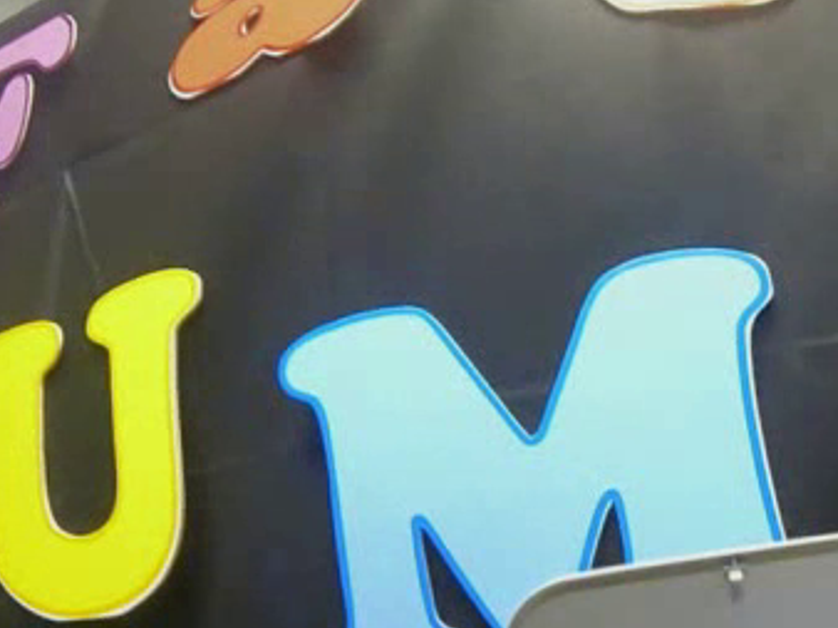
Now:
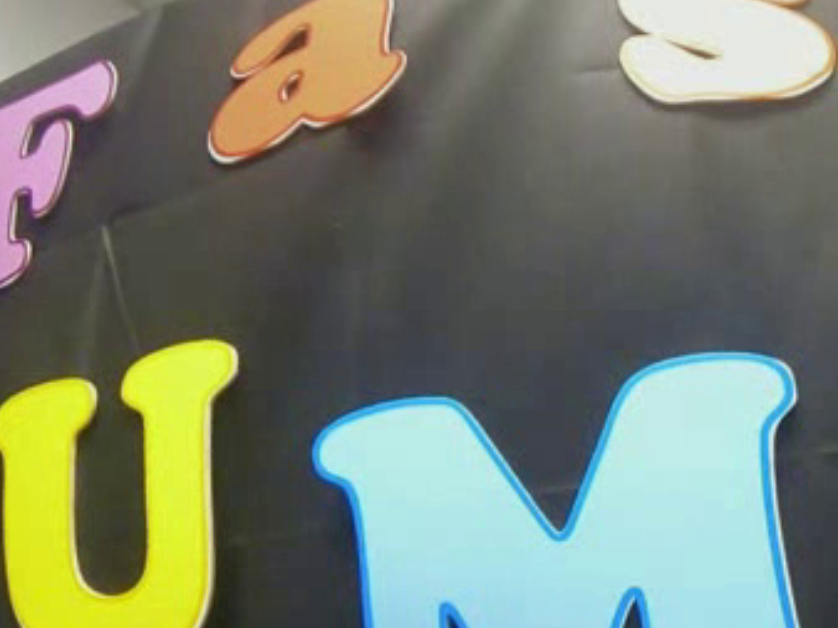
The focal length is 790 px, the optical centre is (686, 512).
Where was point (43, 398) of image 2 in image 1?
[10, 343]
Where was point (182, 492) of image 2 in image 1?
[149, 423]
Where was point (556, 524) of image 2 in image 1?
[528, 429]
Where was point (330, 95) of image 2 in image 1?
[290, 25]
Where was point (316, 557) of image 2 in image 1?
[286, 477]
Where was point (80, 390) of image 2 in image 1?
[46, 332]
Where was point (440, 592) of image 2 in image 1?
[412, 505]
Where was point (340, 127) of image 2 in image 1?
[301, 54]
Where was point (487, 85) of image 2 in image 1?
[449, 6]
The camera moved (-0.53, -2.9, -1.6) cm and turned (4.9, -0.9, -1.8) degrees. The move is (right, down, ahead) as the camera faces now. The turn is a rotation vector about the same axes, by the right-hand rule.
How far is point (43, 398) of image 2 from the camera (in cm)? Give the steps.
Same point in image 1: (10, 343)
Lens distortion: too large to triangulate
Depth ≈ 53.7 cm
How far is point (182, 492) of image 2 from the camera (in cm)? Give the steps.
Same point in image 1: (149, 423)
Lens distortion: too large to triangulate
Depth ≈ 53.3 cm
